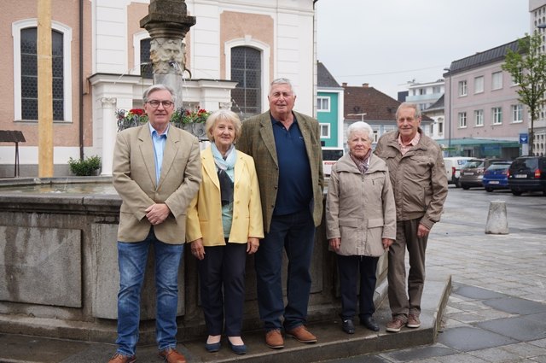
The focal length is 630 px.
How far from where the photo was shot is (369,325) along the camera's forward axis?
5773mm

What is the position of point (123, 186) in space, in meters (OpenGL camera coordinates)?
(-1.08, -0.04, -4.51)

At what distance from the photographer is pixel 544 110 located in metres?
41.1

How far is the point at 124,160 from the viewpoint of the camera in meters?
4.59

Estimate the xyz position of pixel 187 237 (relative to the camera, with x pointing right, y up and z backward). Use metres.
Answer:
(-0.67, -0.43, -4.88)

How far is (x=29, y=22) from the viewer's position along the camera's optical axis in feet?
82.5

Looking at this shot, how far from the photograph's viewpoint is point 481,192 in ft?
106

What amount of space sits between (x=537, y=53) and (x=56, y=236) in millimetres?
38336

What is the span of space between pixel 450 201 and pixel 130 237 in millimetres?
22971

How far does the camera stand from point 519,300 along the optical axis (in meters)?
7.65

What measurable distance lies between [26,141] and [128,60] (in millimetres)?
5542

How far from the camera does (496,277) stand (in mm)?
9172

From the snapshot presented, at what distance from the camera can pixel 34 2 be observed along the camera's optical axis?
25547mm

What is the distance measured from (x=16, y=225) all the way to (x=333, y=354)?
2.95m

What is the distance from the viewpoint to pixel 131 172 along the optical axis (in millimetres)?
4609

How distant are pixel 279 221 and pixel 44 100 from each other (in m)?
6.89

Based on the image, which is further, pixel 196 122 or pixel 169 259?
pixel 196 122

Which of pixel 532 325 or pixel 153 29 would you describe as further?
pixel 153 29

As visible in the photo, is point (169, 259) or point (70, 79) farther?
point (70, 79)

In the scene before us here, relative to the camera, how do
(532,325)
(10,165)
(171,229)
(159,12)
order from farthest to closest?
(10,165)
(159,12)
(532,325)
(171,229)

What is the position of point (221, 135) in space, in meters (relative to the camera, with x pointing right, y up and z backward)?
(-0.41, 0.37, -4.98)

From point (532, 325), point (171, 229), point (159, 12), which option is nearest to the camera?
point (171, 229)

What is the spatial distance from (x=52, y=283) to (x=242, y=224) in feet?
5.76
